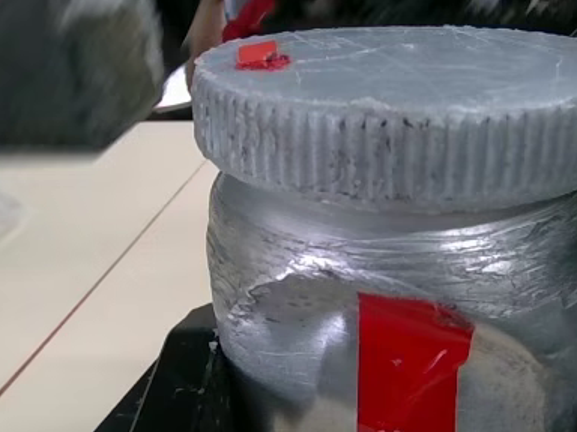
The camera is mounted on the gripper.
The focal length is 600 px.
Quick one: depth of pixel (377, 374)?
Around 6.0 centimetres.
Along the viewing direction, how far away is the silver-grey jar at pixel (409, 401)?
That's 6.0 centimetres.
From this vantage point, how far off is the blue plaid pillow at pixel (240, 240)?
The camera can't see the blue plaid pillow from here.
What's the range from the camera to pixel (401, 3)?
Approximately 9.4 centimetres.
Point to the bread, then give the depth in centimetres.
I don't see the bread anywhere in the frame.
